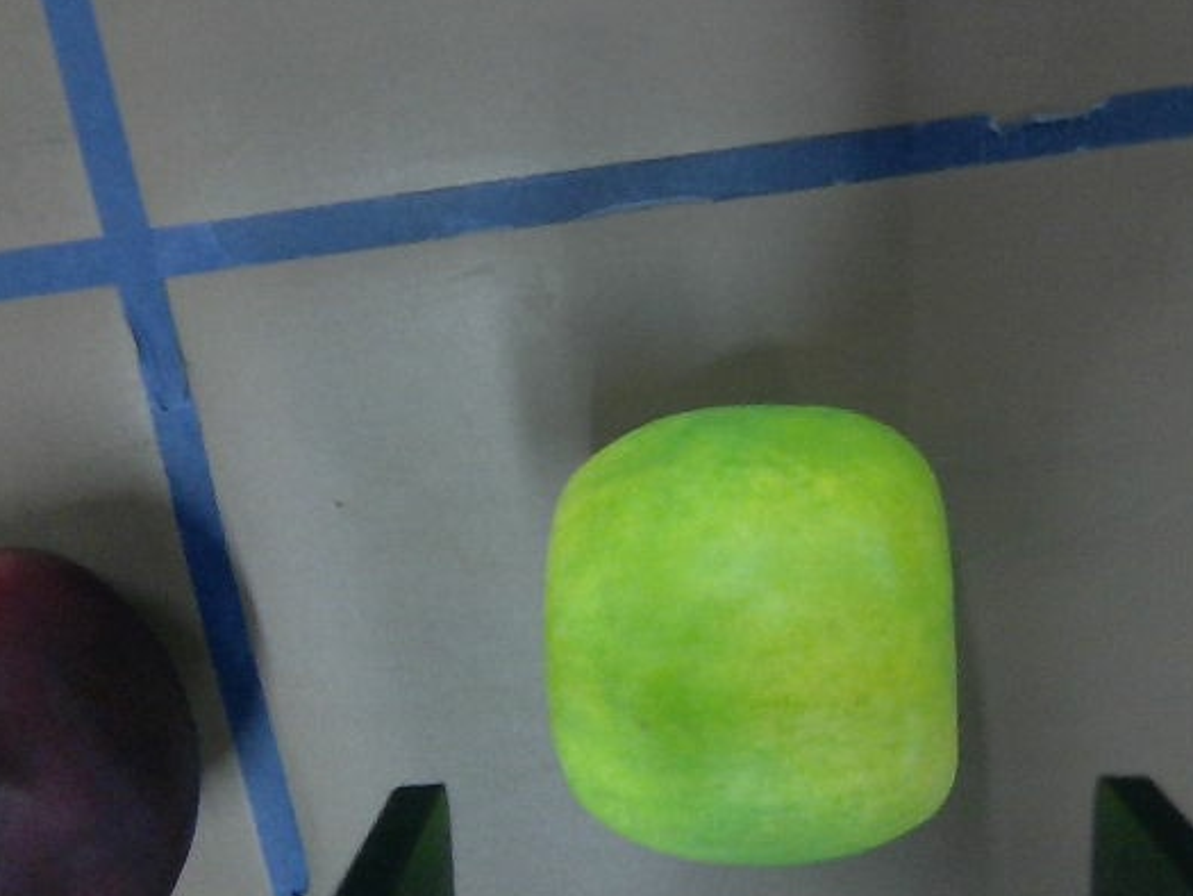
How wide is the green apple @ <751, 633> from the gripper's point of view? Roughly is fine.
Approximately 7 cm
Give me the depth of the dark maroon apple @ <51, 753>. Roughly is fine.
Approximately 19 cm
